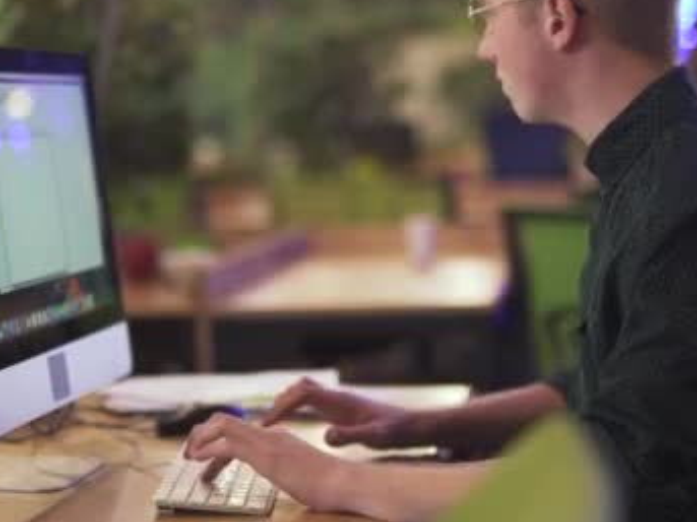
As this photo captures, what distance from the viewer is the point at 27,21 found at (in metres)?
5.09

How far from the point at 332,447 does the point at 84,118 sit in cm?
58

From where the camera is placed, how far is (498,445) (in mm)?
2162

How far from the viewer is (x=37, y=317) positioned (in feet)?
6.58

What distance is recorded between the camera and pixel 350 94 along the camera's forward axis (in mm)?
10001

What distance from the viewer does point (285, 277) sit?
475 cm

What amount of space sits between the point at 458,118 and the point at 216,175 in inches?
92.6

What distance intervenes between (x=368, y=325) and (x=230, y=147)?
6.30m

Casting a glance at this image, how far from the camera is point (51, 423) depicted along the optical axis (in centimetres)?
235

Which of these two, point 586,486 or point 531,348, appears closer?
point 586,486

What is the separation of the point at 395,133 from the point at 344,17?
154 cm

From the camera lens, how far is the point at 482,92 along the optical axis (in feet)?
35.8

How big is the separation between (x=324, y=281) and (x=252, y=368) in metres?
0.39

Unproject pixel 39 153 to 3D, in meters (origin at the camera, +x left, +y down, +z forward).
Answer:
(0.41, -0.14, 2.07)

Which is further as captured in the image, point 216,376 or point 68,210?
point 216,376

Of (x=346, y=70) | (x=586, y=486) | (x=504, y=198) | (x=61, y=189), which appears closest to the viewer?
(x=586, y=486)

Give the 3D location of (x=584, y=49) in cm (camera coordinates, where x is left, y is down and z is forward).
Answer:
(-27, -24, 177)

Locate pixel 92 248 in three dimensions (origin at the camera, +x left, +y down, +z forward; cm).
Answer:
(36, -2, 221)

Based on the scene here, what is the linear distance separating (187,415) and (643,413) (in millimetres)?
946

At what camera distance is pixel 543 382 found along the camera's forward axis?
7.38 feet

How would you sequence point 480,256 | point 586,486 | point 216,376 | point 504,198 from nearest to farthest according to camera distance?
1. point 586,486
2. point 216,376
3. point 480,256
4. point 504,198

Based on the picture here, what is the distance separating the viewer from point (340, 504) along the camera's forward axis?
1743 mm

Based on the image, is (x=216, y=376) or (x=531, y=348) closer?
(x=216, y=376)
